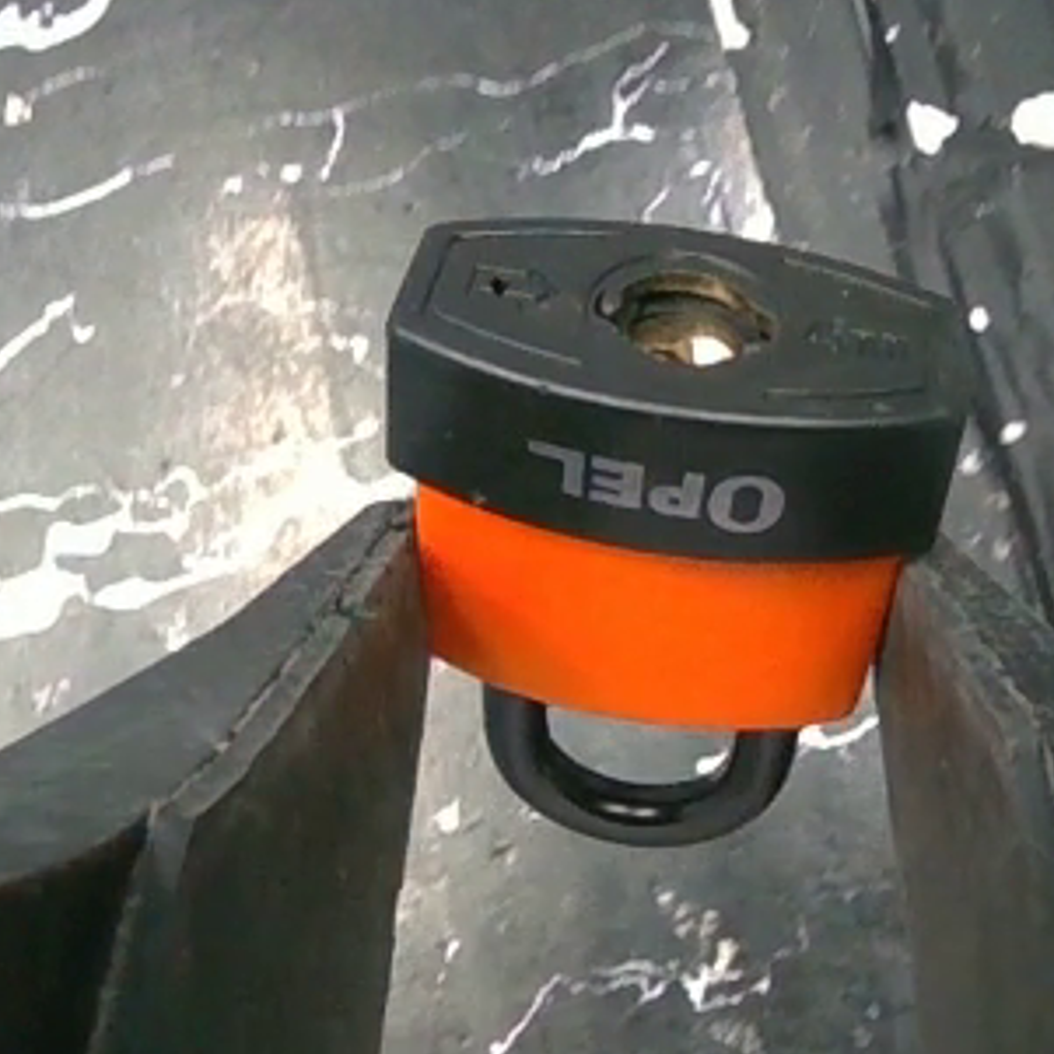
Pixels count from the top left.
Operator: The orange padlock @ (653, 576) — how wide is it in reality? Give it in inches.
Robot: Roughly 1.7 in.
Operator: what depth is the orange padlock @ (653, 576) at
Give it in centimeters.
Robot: About 12.3 cm.
